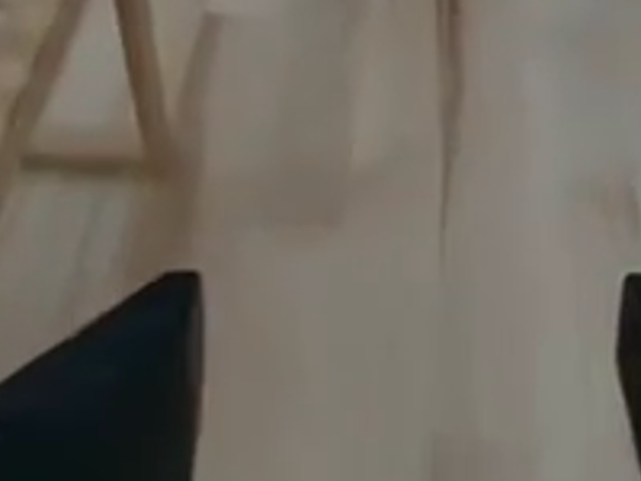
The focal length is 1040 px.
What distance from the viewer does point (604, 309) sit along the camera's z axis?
45.2 cm

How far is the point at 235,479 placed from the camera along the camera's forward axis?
405 millimetres

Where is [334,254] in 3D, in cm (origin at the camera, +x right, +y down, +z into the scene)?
(0.7, 0.6, 47.3)

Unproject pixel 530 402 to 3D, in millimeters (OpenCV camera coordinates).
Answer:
(85, 65, 425)

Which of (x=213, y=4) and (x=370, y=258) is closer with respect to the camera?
(x=370, y=258)

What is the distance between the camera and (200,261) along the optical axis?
1.545ft

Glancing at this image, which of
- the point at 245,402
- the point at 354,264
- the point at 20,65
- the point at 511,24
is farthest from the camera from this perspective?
the point at 511,24

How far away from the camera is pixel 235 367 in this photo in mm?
436

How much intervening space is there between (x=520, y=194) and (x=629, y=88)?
98mm

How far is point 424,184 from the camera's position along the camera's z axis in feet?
1.631

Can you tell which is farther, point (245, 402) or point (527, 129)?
point (527, 129)

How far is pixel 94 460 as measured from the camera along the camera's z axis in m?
0.071

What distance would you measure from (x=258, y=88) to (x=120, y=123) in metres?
0.074

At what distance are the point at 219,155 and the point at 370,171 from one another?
7.5cm

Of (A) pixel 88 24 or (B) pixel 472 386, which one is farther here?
(A) pixel 88 24

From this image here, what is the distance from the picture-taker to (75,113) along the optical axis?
528 millimetres

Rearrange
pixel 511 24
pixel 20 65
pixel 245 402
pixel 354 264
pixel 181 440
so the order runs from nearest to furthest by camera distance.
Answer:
pixel 181 440
pixel 20 65
pixel 245 402
pixel 354 264
pixel 511 24

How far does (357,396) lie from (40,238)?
0.166 meters

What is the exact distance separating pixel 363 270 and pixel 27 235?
0.156 metres

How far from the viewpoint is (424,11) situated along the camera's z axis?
0.579 meters

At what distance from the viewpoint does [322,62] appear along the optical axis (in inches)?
21.76

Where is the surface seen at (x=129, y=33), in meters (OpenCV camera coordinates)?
(-0.081, -0.089, 0.439)

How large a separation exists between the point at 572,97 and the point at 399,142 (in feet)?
0.318
